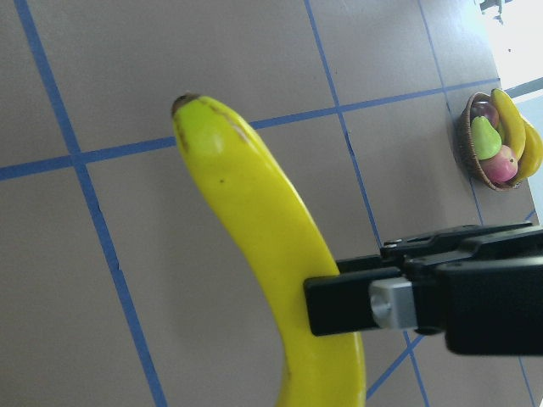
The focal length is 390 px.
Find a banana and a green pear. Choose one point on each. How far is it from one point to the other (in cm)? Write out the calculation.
Banana: at (510, 114), depth ≈ 87.9 cm
Green pear: at (487, 140), depth ≈ 82.2 cm
Gap across the image ≈ 10.7 cm
Depth gap = 87.9 − 82.2 = 5.7 cm
Total distance = √(gap across the image² + depth gap²) = √(10.7² + 5.7²) = 12.1 cm
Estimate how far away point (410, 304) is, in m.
0.131
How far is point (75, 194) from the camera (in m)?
0.341
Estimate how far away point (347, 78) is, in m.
0.636
